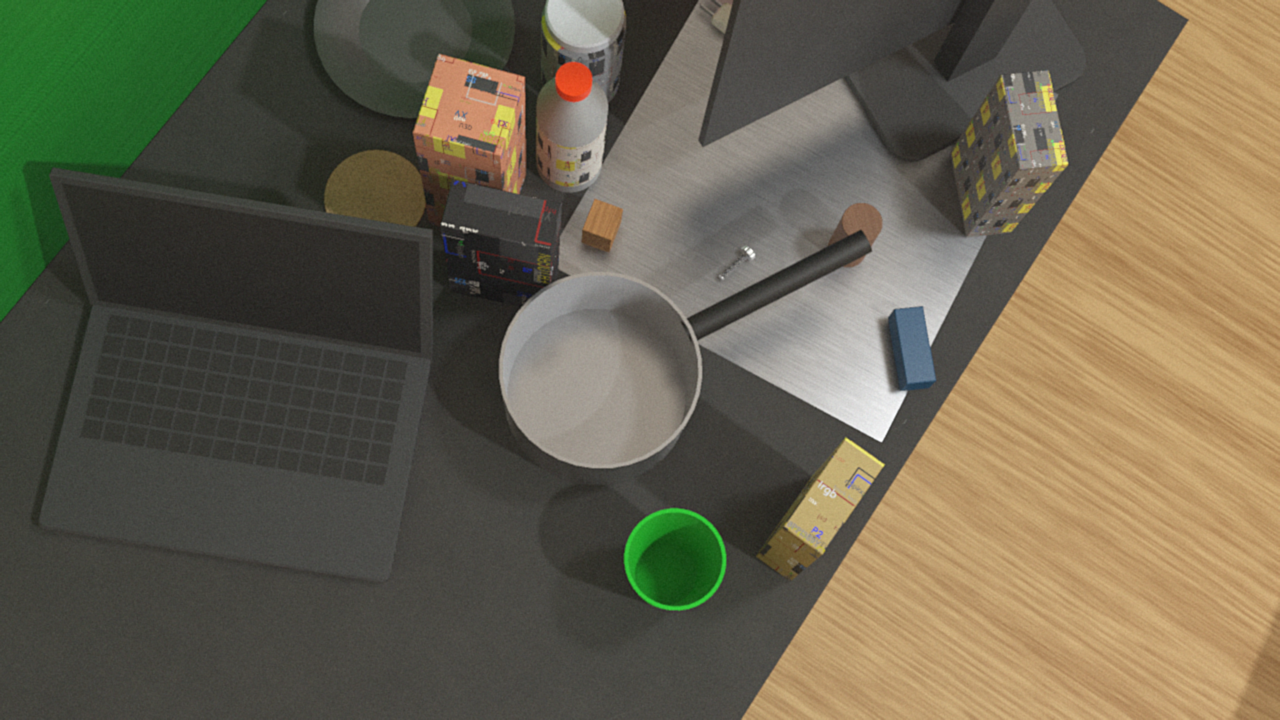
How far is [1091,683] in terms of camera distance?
230.4cm

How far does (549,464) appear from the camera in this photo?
4.626ft

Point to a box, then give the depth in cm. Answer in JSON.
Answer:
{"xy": [500, 243], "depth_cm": 133.0}

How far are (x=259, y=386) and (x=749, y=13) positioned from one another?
548 mm

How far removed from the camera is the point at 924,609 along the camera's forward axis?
2.315m

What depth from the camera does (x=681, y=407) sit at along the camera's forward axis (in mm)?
1472

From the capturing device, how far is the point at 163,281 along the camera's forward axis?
4.617 ft

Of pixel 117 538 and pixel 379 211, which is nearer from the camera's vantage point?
pixel 117 538

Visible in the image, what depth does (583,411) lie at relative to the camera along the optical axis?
1.466 metres

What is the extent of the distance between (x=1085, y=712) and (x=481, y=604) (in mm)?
1186

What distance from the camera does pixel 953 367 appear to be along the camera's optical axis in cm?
150.2

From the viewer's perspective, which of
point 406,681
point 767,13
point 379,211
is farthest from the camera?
point 379,211

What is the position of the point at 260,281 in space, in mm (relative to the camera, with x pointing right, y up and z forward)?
(-319, 66, 1388)

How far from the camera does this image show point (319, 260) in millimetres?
1351

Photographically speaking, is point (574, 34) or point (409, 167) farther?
point (409, 167)

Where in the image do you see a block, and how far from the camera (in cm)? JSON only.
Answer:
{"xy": [911, 348], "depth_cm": 147.4}

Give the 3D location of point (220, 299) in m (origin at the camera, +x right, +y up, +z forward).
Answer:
(-0.360, 0.052, 1.420)

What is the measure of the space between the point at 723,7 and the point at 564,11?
8.21 inches

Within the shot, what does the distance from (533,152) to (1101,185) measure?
125.5 cm
